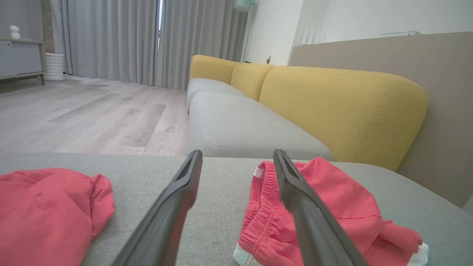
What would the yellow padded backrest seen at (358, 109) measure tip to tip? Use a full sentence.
The longest visible dimension of the yellow padded backrest seen at (358, 109) is 1.104 m.
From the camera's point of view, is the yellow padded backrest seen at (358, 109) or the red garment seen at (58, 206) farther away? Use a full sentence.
Checking the red garment seen at (58, 206) against the yellow padded backrest seen at (358, 109), the farther from the camera turns out to be the yellow padded backrest.
